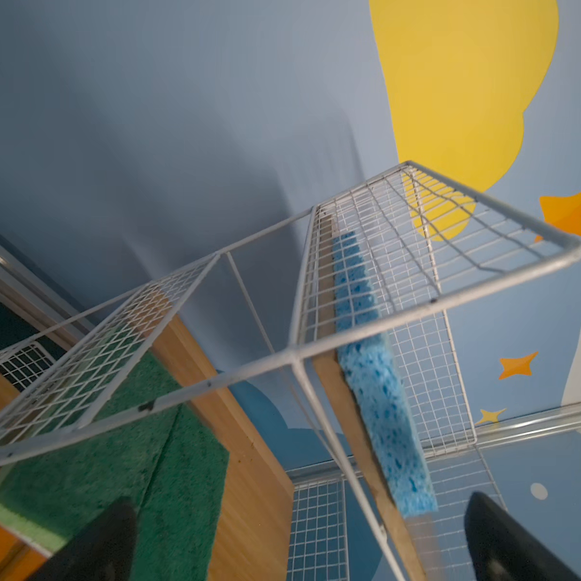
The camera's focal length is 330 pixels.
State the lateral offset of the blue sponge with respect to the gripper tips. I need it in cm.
Just about 2.1 cm to the right.

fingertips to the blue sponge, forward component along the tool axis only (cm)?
Looks like 2.3 cm.

